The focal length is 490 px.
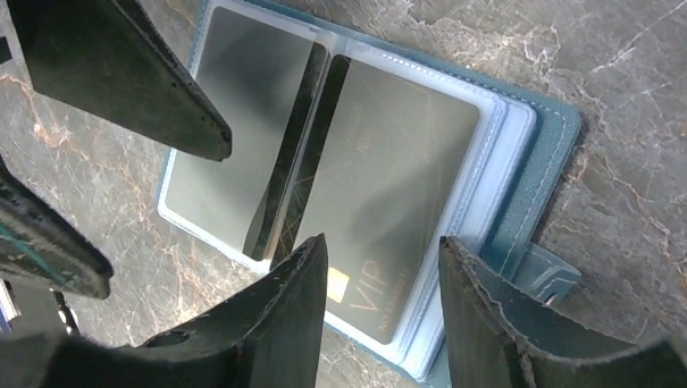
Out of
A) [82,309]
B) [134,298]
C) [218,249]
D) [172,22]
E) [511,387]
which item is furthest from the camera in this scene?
[82,309]

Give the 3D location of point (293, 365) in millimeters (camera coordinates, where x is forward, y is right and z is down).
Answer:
(94, -9, 32)

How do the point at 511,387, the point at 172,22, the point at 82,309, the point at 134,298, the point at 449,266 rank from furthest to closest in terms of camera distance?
the point at 82,309 > the point at 134,298 > the point at 172,22 > the point at 449,266 > the point at 511,387

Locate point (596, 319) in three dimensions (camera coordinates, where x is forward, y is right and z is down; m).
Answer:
(0.137, 0.074, 0.037)

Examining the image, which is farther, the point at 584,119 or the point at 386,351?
the point at 386,351

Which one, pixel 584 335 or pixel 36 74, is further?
pixel 36 74

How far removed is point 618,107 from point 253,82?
12.3cm

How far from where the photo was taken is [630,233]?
13.1 centimetres

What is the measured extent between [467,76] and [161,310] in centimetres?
18.4

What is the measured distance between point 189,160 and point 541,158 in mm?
136

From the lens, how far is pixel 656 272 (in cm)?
12.8

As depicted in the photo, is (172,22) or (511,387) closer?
(511,387)

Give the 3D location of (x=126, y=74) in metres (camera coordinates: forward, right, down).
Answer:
(0.161, -0.068, -0.038)

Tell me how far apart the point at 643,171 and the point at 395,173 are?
0.236 ft

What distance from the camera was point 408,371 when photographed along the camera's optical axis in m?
0.165

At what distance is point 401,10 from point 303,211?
0.077 metres

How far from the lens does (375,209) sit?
16.3 centimetres

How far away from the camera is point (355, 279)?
169mm

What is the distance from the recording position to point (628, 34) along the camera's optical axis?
0.418 feet

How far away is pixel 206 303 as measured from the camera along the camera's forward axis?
0.228 m

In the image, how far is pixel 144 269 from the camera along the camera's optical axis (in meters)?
0.251

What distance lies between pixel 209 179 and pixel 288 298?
0.377ft

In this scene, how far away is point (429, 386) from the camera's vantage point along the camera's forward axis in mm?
164
